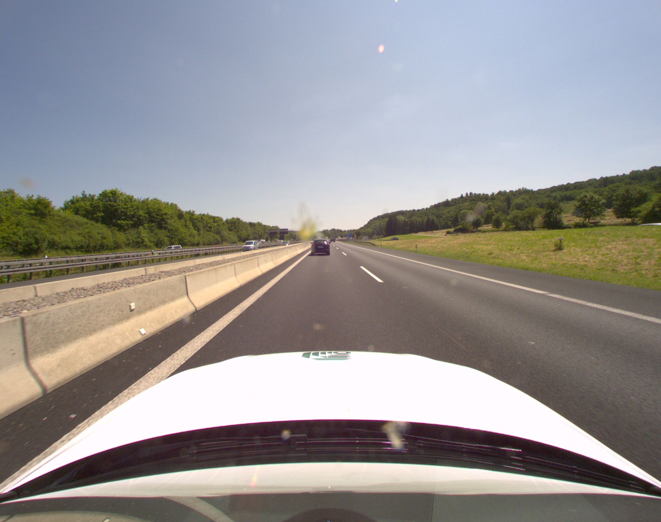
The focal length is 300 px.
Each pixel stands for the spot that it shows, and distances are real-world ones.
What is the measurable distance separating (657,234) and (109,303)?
2412cm

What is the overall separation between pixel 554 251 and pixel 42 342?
74.9ft

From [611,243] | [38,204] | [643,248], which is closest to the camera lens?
[643,248]

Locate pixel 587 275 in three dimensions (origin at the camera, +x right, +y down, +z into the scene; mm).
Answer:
(9383, 501, 11293)

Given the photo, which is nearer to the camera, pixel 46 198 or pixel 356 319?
pixel 356 319

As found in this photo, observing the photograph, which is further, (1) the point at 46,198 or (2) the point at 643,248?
(1) the point at 46,198

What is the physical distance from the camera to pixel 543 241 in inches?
867

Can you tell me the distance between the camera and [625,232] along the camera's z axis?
736 inches

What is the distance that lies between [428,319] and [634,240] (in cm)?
1823

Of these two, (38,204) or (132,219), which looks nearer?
(38,204)

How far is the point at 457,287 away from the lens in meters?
9.01

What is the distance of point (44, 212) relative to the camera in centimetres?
4818

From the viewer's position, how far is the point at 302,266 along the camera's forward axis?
55.7 feet

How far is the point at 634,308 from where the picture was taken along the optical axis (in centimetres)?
628

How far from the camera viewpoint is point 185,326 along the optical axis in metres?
5.43

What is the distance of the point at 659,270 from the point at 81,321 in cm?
1765

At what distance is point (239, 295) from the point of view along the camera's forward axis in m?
8.22

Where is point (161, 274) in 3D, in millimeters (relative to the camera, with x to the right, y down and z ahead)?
(-5147, 377, 8979)

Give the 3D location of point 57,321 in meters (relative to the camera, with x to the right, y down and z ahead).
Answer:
(-3.11, 0.67, 3.38)

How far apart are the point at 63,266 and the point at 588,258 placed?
32.2 m

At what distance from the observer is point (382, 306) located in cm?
672

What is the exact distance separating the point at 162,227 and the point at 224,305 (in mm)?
80041

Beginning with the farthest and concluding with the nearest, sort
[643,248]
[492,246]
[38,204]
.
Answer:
[38,204] > [492,246] > [643,248]
